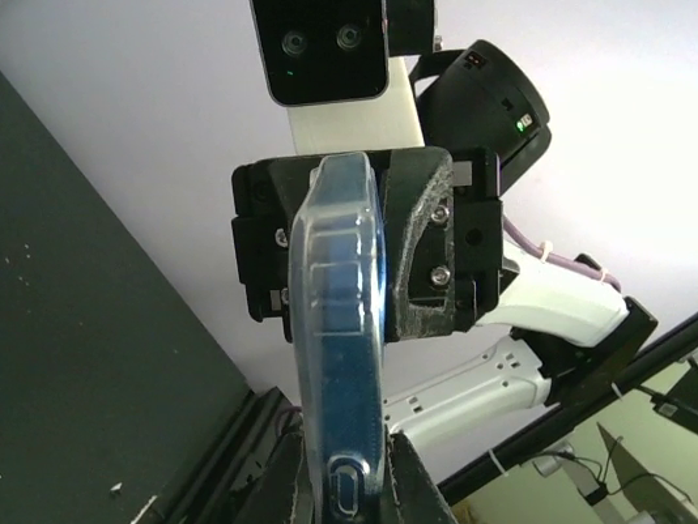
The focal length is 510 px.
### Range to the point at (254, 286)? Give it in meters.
Around 0.206 meters.

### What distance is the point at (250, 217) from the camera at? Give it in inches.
Around 7.8 inches.

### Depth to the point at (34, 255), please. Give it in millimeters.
Around 504 millimeters.

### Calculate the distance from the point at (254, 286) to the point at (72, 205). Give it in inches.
Around 20.7 inches.

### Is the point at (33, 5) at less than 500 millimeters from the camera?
No.

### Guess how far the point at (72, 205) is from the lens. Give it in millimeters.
Around 629 millimeters.

